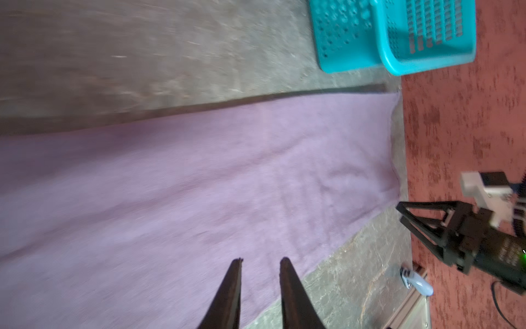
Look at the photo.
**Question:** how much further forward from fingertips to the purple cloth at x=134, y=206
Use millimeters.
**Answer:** About 68 mm.

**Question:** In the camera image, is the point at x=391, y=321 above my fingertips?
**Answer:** No.

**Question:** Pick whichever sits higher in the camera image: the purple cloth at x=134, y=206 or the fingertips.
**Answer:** The purple cloth at x=134, y=206.

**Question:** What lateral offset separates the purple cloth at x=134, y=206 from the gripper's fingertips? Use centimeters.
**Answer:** 10.9 cm left.

